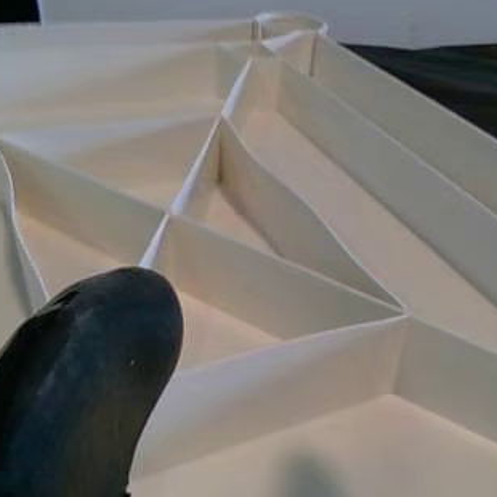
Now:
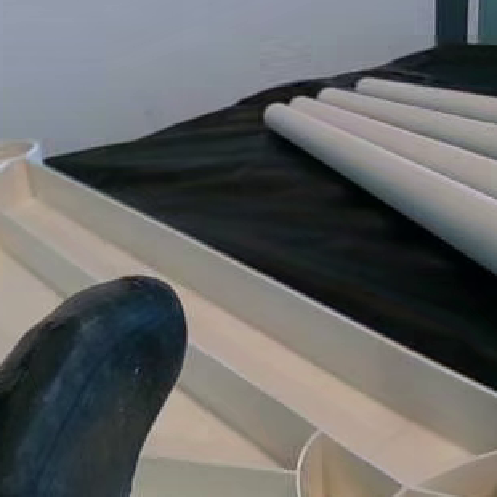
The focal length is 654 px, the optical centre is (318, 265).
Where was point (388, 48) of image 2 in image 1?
out of view
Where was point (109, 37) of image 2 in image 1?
out of view
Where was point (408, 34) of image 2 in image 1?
out of view
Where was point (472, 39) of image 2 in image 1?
out of view
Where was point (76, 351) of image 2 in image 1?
on the gripper
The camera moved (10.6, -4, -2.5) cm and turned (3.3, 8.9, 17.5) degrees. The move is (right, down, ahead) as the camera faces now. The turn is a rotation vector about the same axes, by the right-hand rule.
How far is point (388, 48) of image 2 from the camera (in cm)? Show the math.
Same point in image 1: out of view, so can't triangulate
Depth by eye: about 92.0 cm
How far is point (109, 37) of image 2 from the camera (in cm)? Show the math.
Same point in image 1: out of view, so can't triangulate
Depth by eye: about 67.9 cm
